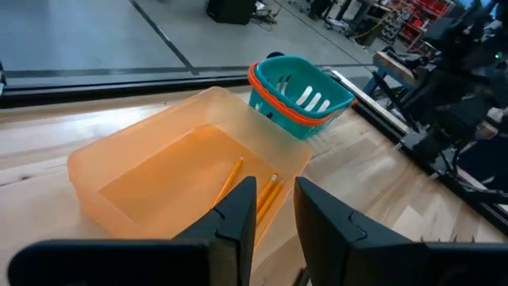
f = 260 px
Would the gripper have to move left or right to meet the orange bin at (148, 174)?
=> I'd say left.
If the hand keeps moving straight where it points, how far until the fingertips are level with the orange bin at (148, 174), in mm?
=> Approx. 195 millimeters.
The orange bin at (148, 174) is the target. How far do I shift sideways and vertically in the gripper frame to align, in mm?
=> It's 146 millimeters to the left and 90 millimeters down.
